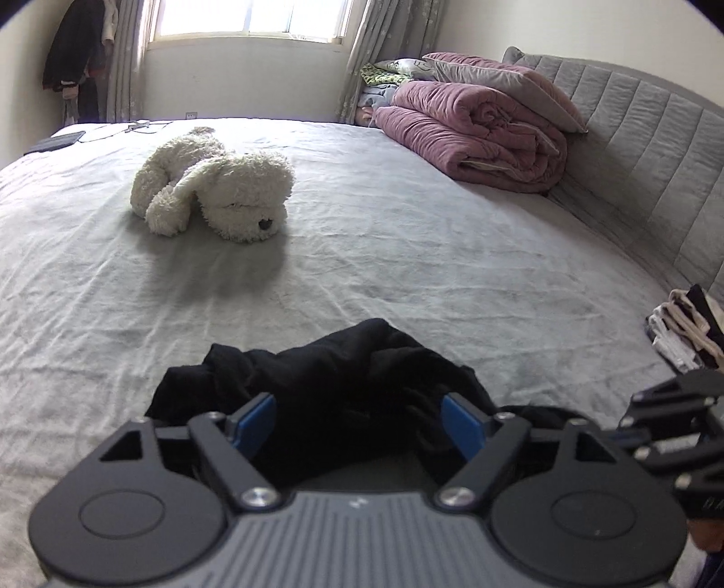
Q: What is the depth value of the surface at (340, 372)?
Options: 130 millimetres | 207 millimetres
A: 207 millimetres
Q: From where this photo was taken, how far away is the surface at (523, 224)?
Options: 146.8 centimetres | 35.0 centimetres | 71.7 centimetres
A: 71.7 centimetres
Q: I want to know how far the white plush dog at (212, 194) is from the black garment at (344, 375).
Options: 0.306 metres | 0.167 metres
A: 0.306 metres
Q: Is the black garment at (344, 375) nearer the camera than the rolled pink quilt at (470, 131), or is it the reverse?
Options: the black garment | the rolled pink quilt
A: the black garment
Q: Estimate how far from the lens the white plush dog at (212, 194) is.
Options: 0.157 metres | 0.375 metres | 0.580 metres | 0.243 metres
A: 0.375 metres
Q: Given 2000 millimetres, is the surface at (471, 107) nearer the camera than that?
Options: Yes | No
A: Yes
